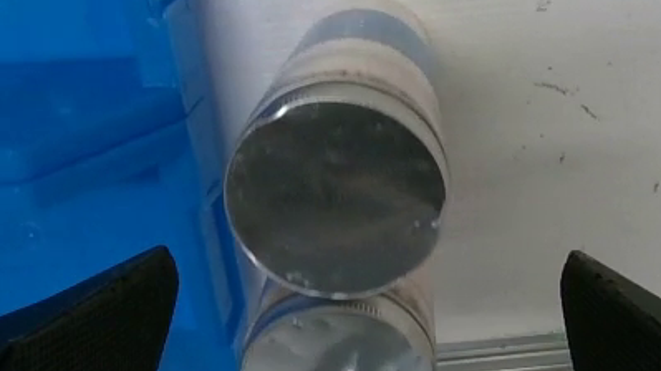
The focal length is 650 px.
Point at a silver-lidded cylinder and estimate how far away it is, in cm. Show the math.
Position in the image: (337, 179)
Edge pixels: (229, 164), (439, 137)
Span in pixels = sqrt((439 - 229)^2 + (164 - 137)^2) = 212 px
Actual span ≈ 5.2 cm
Depth = focal length * actual span / span in pixels = 650 * 5.2 / 212 = 15.9 cm
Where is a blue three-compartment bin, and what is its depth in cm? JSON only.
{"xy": [42, 146], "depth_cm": 20.7}
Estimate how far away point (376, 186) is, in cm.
15.9
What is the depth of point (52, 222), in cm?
33.2
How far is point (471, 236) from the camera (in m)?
0.335
